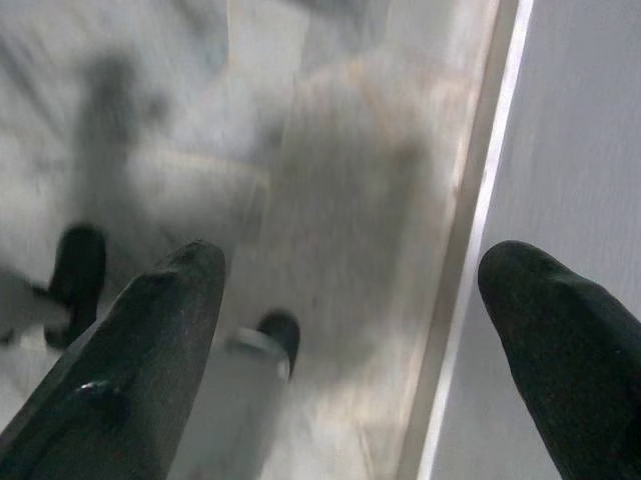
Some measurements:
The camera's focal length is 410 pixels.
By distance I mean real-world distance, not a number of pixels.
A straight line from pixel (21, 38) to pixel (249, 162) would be 0.392m long.
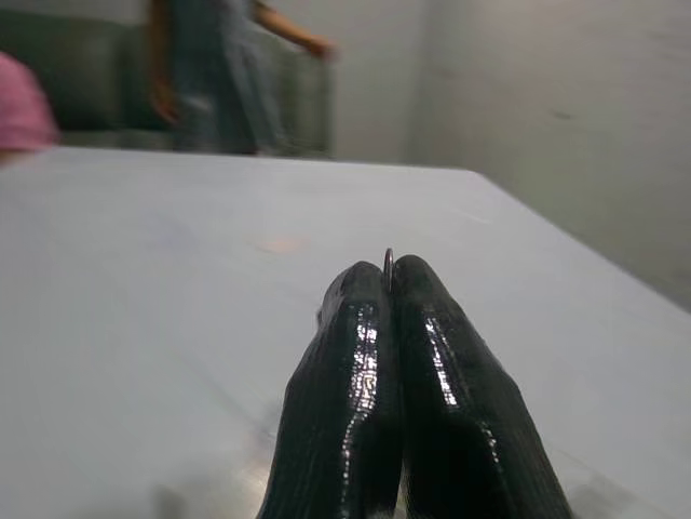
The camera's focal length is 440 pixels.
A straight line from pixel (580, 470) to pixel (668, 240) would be 0.728m long.
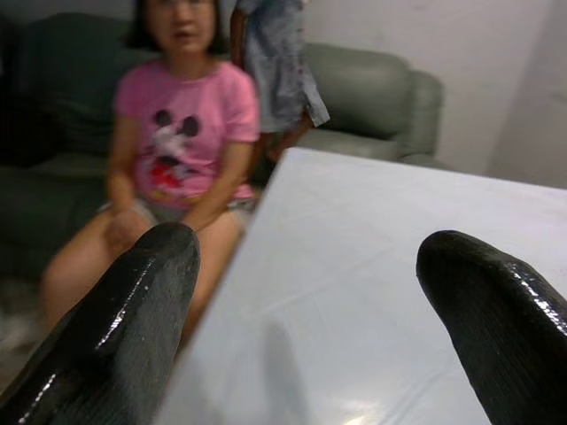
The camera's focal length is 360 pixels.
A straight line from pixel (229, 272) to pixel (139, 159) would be 0.720m long.
